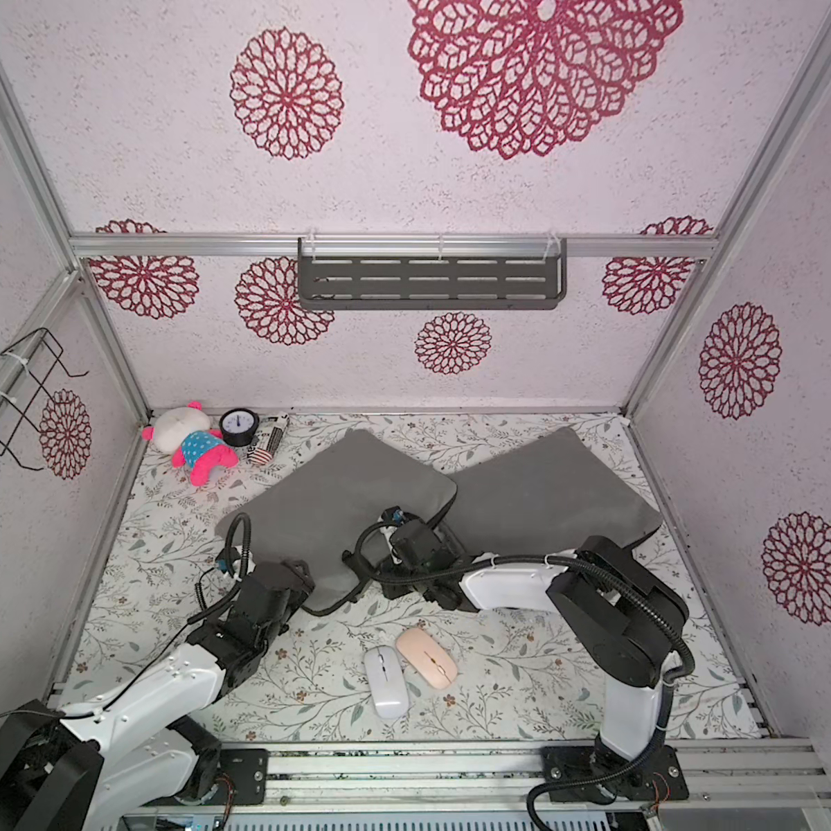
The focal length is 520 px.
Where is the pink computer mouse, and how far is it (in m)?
(423, 654), 0.850 m
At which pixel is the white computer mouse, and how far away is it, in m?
(386, 684), 0.825 m
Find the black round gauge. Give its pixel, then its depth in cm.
(239, 428), 116.8 cm
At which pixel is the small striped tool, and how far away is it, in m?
(268, 443), 1.128 m
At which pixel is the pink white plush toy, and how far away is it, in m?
(188, 433), 1.099 m
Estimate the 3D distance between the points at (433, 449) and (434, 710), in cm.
55.3
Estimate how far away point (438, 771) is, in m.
0.771
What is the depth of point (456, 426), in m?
1.220
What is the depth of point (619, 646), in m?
0.497
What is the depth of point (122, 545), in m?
1.010
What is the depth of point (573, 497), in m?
1.036
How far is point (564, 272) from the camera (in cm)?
91.9
